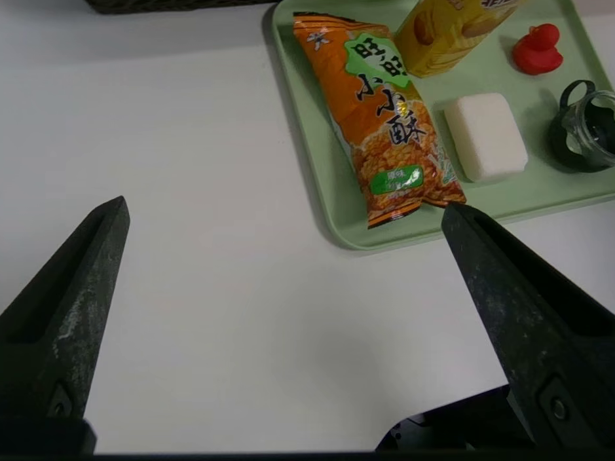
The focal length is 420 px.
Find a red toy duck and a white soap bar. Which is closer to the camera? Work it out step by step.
Red toy duck: at (538, 59), depth ≈ 44.8 cm
White soap bar: at (480, 118), depth ≈ 40.5 cm
Compare the depths: 40.5 < 44.8
Answer: white soap bar
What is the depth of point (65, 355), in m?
0.080
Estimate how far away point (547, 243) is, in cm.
41.3
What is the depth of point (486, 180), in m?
0.406
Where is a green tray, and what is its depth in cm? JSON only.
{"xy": [544, 191], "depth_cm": 42.8}
